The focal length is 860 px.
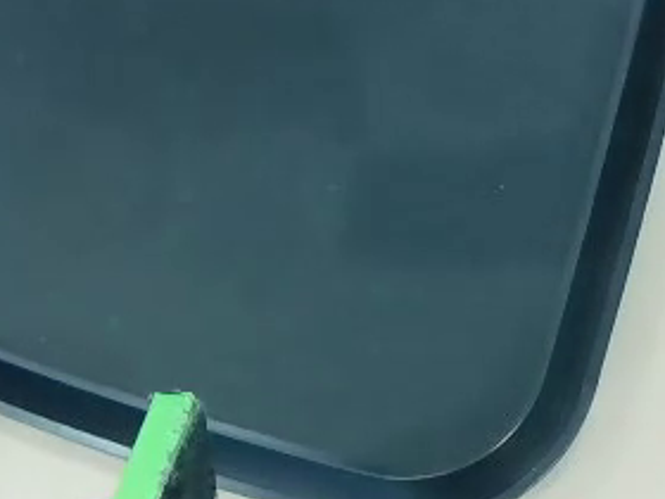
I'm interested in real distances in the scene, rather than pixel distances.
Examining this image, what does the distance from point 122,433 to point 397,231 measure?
0.110m

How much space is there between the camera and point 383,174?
26.9 centimetres

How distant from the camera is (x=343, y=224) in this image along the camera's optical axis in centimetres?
27.1

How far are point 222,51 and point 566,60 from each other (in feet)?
0.365

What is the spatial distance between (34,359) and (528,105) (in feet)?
0.602

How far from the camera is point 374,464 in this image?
0.275 m

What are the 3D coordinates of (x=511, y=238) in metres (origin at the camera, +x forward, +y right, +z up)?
(0.269, 0.057, 0.003)

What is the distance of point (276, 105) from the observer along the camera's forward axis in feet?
0.883

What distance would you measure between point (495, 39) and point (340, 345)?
11.0cm

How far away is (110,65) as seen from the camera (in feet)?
0.887

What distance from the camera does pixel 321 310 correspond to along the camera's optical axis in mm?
272

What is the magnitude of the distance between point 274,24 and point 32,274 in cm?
11.4

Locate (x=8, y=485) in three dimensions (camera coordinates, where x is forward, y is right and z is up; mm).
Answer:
(282, -116, -83)

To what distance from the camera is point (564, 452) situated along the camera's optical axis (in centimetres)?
26.0

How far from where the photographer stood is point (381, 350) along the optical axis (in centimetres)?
27.3

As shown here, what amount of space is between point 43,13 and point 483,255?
0.166 metres

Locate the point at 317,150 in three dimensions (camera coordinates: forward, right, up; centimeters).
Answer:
(27.0, -0.5, 3.1)

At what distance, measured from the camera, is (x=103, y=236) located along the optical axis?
27.4 cm
